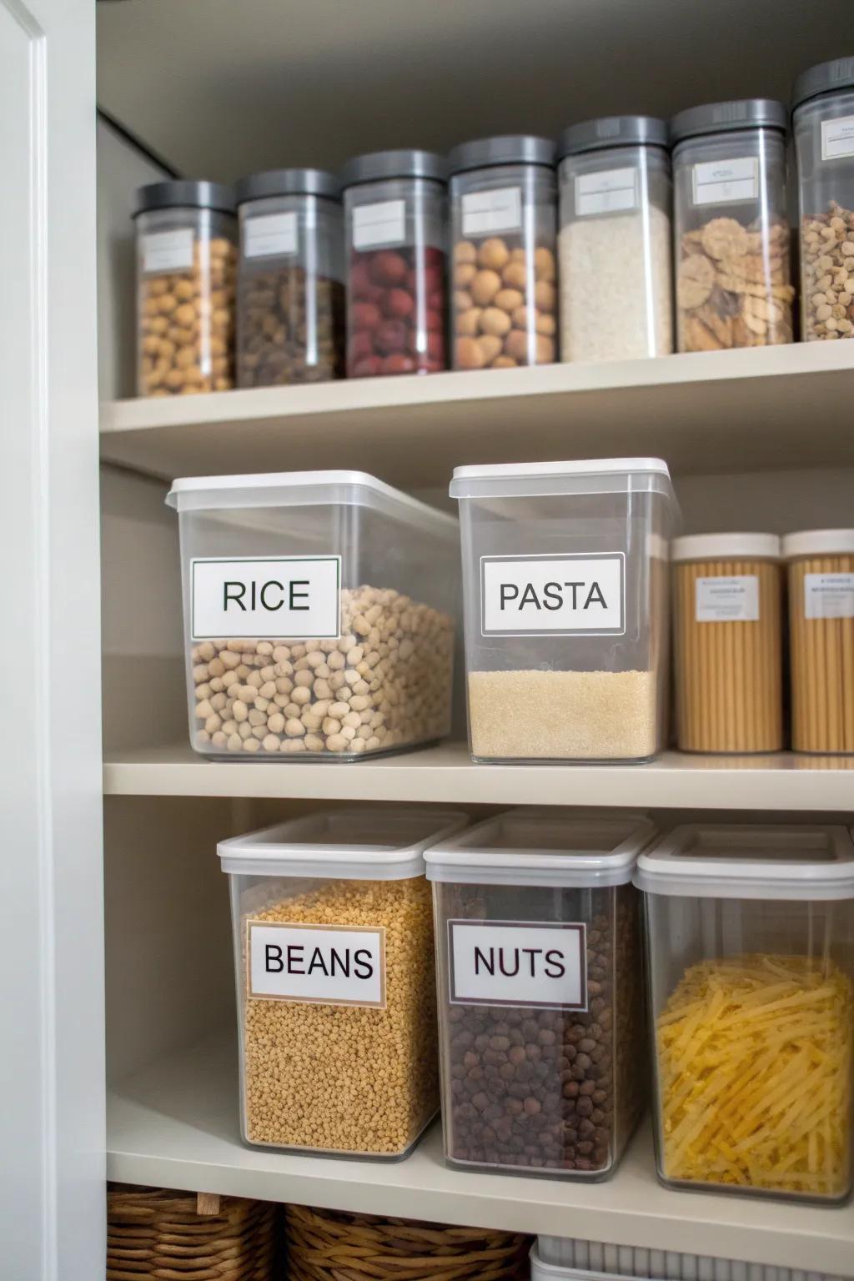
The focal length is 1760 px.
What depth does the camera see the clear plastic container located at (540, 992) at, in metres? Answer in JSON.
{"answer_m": 1.167}
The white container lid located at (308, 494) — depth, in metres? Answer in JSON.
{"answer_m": 1.223}
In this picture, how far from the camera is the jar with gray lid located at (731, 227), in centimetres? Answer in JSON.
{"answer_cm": 119.5}
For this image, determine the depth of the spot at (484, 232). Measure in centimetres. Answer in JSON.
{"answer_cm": 124.5}
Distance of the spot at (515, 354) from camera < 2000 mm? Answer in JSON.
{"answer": true}
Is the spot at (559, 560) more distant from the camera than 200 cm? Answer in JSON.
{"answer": false}
